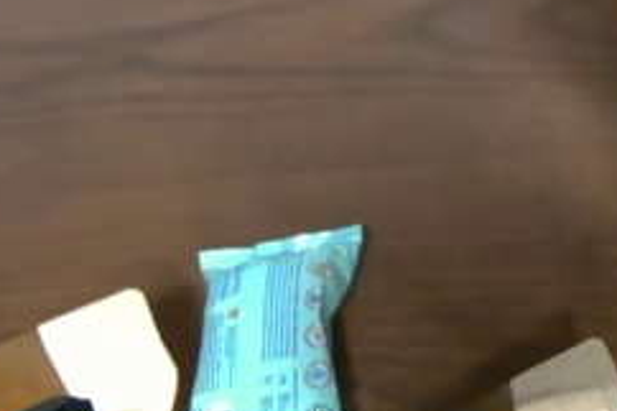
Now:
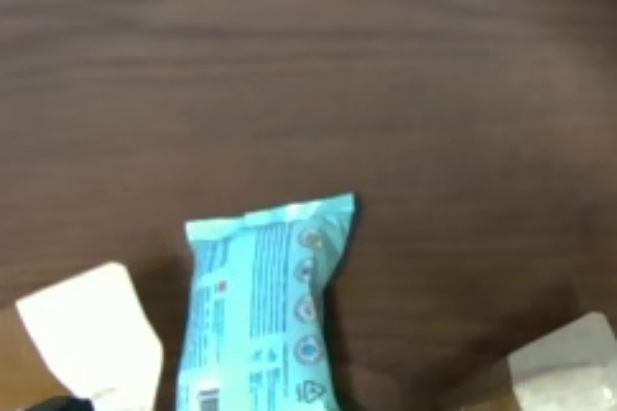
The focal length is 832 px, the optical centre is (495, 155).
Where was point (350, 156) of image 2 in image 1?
[358, 189]
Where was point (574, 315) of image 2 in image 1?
[574, 341]
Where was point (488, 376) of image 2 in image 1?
[491, 400]
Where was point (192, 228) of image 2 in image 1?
[205, 257]
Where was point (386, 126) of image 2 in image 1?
[392, 160]
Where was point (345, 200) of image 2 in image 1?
[353, 231]
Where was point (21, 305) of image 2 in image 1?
[42, 330]
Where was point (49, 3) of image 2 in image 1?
[69, 43]
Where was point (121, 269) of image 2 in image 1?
[138, 296]
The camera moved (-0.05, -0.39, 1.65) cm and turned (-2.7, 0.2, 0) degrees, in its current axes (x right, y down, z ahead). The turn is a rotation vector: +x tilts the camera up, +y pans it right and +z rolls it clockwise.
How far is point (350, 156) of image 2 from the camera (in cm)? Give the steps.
Match in image 1: (358, 189)
Lens distortion: small
With the camera's turn undone = (358, 189) rotated by (2.7, -0.2, 0) degrees = (355, 150)
Shift in y = 150 - 156 = -6 px, too small to triangulate
Depth ~ 45.4 cm
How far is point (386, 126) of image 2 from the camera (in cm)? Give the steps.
Match in image 1: (392, 160)
Lens distortion: small
With the camera's turn undone = (392, 160) rotated by (2.7, -0.2, 0) degrees = (389, 121)
Shift in y = 121 - 126 = -5 px, too small to triangulate
Depth ~ 46.3 cm
